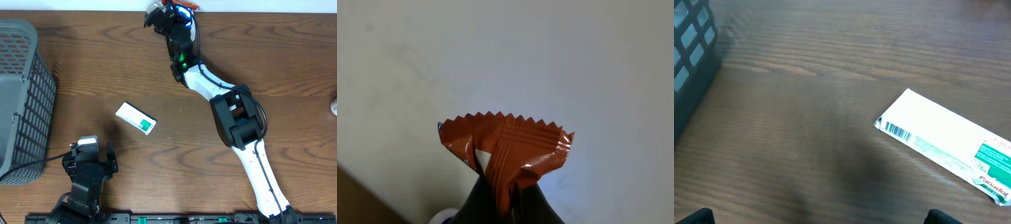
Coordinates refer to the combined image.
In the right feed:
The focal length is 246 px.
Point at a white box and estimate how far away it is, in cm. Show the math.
Location: (955, 154)
Endpoints: (945, 169), (969, 121)
Apparent size = √((969 - 945)² + (169 - 121)²) = 54 px
True size ≈ 5.0 cm
Distance from the camera = focal length · true size / apparent size = 246 · 5.0 / 54 = 22.8 cm
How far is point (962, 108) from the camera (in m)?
0.262
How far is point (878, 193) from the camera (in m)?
0.216
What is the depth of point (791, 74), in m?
0.299
